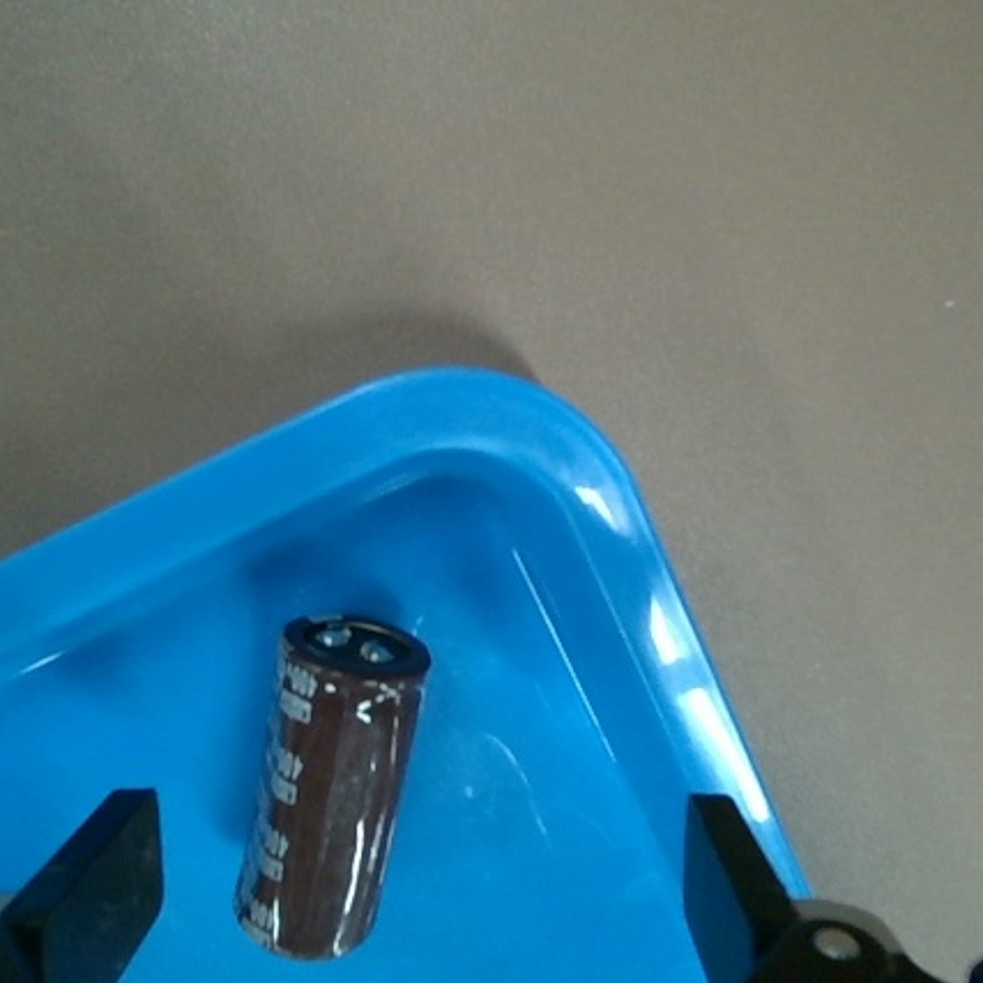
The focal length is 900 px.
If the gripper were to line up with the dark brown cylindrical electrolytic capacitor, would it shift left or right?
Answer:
Left
